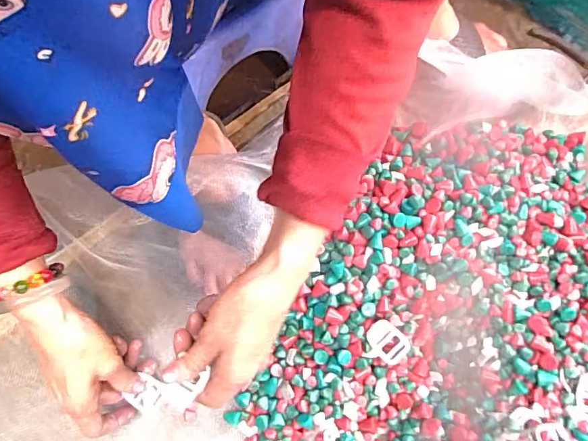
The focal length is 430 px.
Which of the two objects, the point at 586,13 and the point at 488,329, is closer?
the point at 488,329

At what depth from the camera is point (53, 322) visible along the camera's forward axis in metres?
0.33

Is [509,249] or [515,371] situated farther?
[509,249]

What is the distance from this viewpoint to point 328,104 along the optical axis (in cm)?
27.8

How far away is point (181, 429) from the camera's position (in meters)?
0.41

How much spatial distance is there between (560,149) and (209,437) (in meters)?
0.49

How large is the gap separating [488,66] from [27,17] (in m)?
0.44

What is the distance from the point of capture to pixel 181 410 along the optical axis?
410 millimetres

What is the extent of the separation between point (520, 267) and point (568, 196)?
9.8cm

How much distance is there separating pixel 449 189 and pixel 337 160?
192mm

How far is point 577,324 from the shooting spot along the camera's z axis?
1.303 ft

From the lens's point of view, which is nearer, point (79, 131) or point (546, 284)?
point (79, 131)

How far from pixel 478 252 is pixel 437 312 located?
0.07m

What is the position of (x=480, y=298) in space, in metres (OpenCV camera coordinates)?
(0.182, 0.077, 0.411)

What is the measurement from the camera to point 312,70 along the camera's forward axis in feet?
0.94

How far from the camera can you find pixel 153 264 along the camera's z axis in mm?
429

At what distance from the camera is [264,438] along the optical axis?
39.2cm

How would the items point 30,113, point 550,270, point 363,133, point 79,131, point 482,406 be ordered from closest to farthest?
point 30,113 < point 79,131 < point 363,133 < point 482,406 < point 550,270

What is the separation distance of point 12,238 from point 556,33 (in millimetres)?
641

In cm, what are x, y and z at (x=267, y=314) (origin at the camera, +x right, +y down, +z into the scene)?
(-1.8, 6.5, 29.1)

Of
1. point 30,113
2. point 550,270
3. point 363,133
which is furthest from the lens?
point 550,270

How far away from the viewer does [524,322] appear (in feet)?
1.32

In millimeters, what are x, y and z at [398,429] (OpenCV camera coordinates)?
(98, 198, 390)
